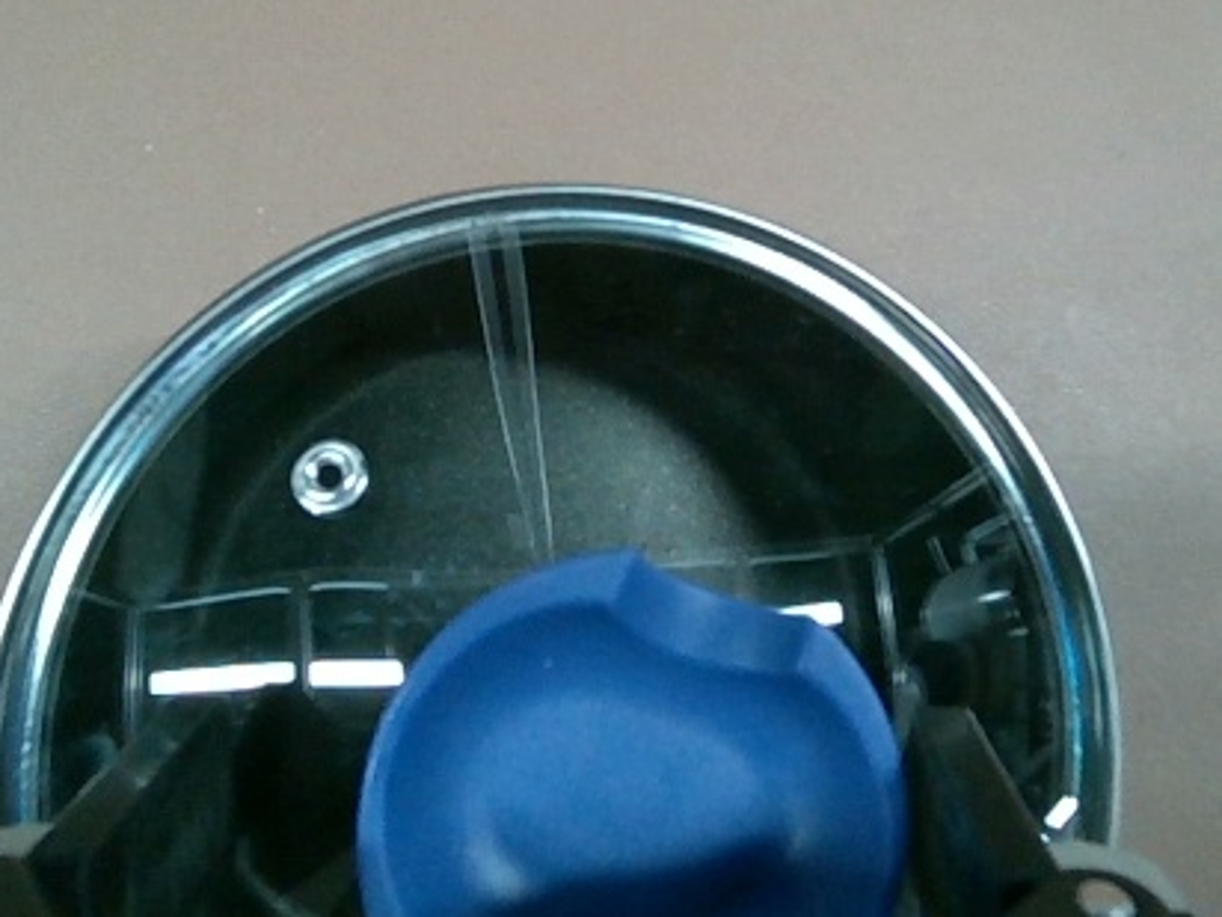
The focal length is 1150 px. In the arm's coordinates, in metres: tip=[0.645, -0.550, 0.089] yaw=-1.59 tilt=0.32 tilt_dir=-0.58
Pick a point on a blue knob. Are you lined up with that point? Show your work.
Blue knob: pixel (633, 805)
Going straight down, the gripper lands at: (571, 771)
Error right in the picture ≈ 0.003 m
Error up in the picture ≈ 0.003 m
Picture right, in the arm's axes = (cos(yaw), sin(yaw)) = (cos(-1.59), sin(-1.59)) = (-0.019, -1.000)
Picture up, in the arm's axes = (-sin(yaw), cos(yaw)) = (1.000, -0.019)
Move = error right × picture right + error up × picture up = 0.003 × (-0.019, -1.000) + 0.003 × (1.000, -0.019) = (0.003, -0.003) m
Goal = tip + move = (0.645, -0.550) + (0.003, -0.003) = (0.648, -0.553) m
Distance to move = √(0.003² + (-0.003)²) = 0.004 m
Lined up (within 0.02 m)? 0.004 < 0.02, so yes
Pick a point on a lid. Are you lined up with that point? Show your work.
Lid: pixel (665, 381)
Going straight down, the gripper lands at: (571, 771)
Error right in the picture ≈ 0.028 m
Error up in the picture ≈ 0.066 m
Picture right, in the arm's axes = (cos(yaw), sin(yaw)) = (cos(-1.59), sin(-1.59)) = (-0.019, -1.000)
Picture up, in the arm's axes = (-sin(yaw), cos(yaw)) = (1.000, -0.019)
Move = error right × picture right + error up × picture up = 0.028 × (-0.019, -1.000) + 0.066 × (1.000, -0.019) = (0.065, -0.029) m
Goal = tip + move = (0.645, -0.550) + (0.065, -0.029) = (0.710, -0.579) m
Distance to move = √(0.065² + (-0.029)²) = 0.071 m
Lined up (within 0.02 m)? 0.071 ≥ 0.02, so no
